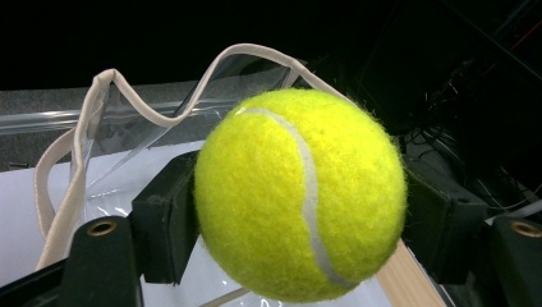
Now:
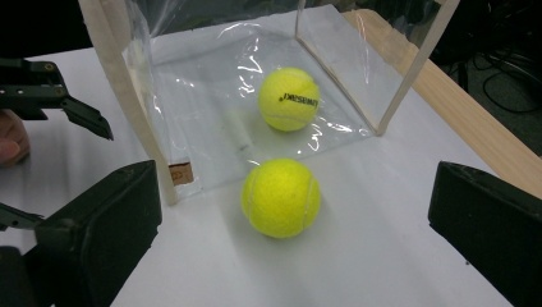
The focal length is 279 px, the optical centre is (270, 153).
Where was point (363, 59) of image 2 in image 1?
hidden
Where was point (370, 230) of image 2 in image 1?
out of view
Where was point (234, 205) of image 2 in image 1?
out of view
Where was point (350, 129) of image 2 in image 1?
hidden
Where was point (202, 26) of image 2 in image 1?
[160, 144]
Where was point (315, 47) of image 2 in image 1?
hidden
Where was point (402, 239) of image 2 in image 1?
out of view
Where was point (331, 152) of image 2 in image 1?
out of view
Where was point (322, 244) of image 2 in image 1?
out of view
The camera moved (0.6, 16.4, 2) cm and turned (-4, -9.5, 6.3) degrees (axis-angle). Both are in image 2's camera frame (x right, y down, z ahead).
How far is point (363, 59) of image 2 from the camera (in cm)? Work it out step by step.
In image 1: hidden, so can't triangulate
Depth by eye ≈ 40.4 cm
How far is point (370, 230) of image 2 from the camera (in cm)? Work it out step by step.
In image 1: out of view, so can't triangulate
Depth by eye ≈ 26.1 cm
